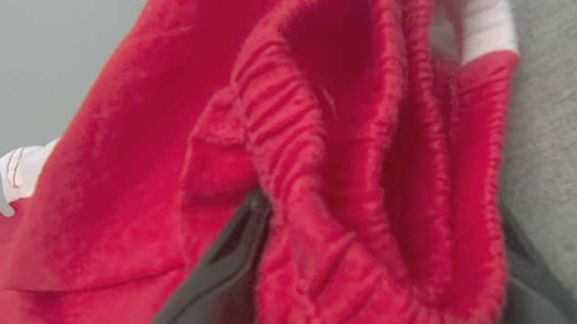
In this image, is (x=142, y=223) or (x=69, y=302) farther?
(x=69, y=302)

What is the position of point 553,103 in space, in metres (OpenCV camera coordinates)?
(0.052, -0.012, 0.085)

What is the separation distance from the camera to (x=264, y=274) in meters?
0.085

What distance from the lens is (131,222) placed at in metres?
0.150

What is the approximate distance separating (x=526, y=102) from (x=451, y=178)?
0.074ft

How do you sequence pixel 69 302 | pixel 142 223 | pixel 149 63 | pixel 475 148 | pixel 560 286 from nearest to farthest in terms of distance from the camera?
pixel 560 286, pixel 475 148, pixel 149 63, pixel 142 223, pixel 69 302

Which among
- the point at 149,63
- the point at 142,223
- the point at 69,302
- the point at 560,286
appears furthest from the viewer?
the point at 69,302

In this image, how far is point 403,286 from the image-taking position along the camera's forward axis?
75 mm

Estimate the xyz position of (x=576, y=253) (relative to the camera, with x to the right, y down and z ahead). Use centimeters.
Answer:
(4.9, 1.6, 7.2)

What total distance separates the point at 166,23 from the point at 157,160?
40 millimetres

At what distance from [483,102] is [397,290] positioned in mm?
45

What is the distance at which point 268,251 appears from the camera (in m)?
0.088

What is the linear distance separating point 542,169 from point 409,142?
0.086ft

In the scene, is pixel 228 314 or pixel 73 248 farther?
pixel 73 248

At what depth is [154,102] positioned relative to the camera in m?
0.129

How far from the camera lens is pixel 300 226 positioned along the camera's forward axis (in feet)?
0.252

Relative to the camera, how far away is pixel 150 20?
0.119m

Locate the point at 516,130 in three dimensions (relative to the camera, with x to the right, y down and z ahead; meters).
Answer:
(0.046, -0.007, 0.089)

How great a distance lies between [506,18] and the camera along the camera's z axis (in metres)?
0.093

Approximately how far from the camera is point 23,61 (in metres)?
0.694

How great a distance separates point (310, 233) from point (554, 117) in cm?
5.3

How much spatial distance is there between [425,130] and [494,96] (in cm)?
1.6

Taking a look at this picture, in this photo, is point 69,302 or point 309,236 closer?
point 309,236
